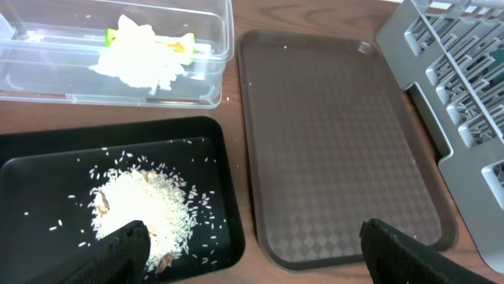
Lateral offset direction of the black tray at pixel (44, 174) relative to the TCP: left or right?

I'm going with left.

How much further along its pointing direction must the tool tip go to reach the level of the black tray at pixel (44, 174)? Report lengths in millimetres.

181 mm in the pointing direction.

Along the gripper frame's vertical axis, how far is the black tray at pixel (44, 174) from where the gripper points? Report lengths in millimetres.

You'd move 94 mm down.

